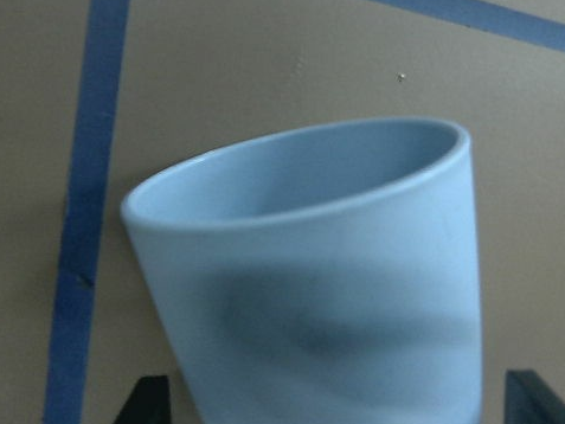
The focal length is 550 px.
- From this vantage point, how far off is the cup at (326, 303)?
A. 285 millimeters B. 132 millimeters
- B.
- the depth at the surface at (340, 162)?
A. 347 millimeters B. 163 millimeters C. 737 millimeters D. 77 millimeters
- B.
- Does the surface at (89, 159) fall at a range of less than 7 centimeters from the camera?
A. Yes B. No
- B.
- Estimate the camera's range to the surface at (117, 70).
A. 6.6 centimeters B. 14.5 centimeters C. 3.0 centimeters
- B.
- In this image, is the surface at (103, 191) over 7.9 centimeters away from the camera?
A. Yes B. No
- A.
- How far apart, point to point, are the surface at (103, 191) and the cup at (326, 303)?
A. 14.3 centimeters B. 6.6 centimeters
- B.
